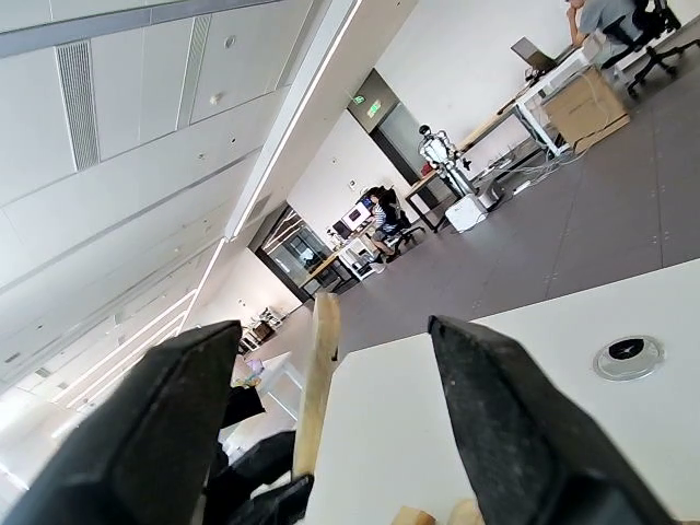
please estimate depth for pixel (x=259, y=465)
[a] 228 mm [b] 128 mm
a

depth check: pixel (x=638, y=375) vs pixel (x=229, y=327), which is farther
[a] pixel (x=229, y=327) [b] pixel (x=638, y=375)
b

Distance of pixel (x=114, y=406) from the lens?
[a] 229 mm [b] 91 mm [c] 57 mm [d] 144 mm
c

